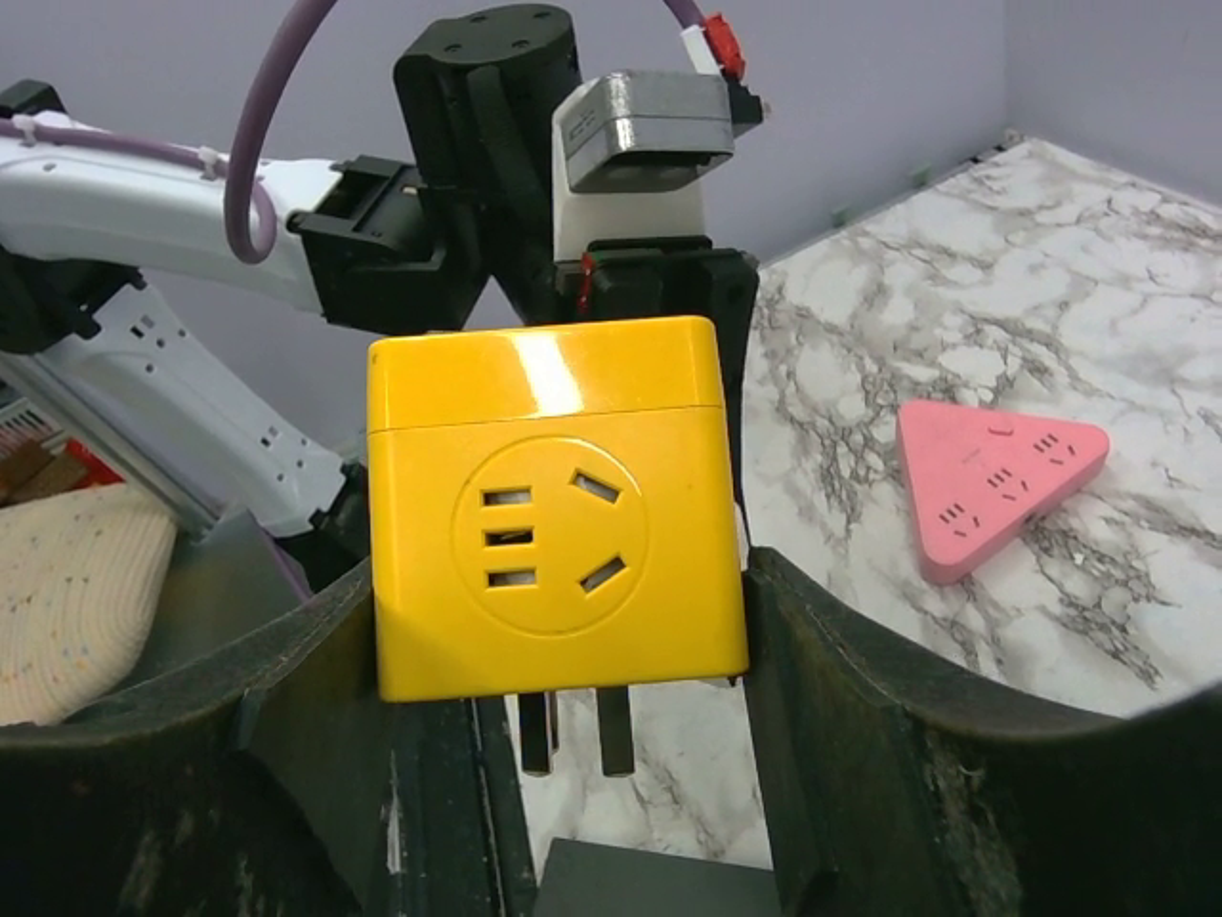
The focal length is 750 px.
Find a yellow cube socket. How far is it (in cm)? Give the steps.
Location: (554, 488)
Edges: (538, 328), (565, 689)
Size in pixels = √((565 − 538)² + (689 − 328)²) = 362 px
Real size ≈ 5.6 cm
Depth = focal length × real size ÷ size in pixels = 750 × 5.6 ÷ 362 = 11.6 cm
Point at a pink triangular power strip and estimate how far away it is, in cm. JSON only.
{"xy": [986, 469], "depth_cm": 50.4}
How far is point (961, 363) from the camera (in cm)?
62.5
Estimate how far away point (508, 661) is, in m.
0.111
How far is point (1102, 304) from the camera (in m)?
0.613
